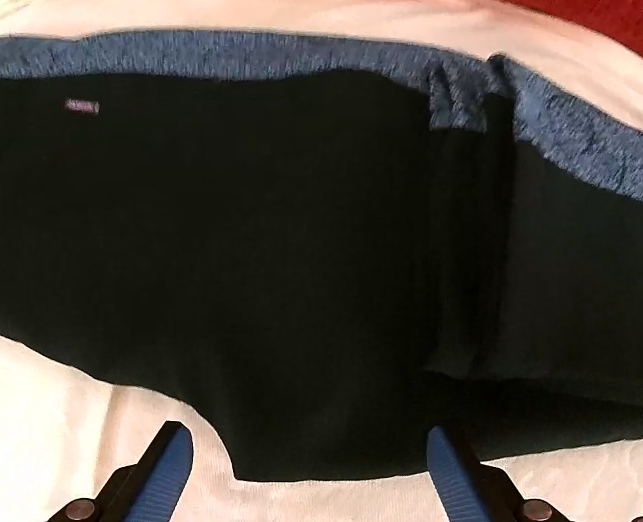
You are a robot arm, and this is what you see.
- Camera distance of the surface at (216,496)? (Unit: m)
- 0.139 metres.
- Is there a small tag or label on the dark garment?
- Yes, there is a small pinkish tag near its upper left.
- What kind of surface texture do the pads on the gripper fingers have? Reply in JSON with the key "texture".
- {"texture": "ribbed"}
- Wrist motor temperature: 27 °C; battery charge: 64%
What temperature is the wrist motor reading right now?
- The wrist motor is reading 27 °C.
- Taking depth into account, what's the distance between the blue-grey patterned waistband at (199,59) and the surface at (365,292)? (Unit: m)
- 0.154 metres.
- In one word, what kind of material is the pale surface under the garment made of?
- Fabric
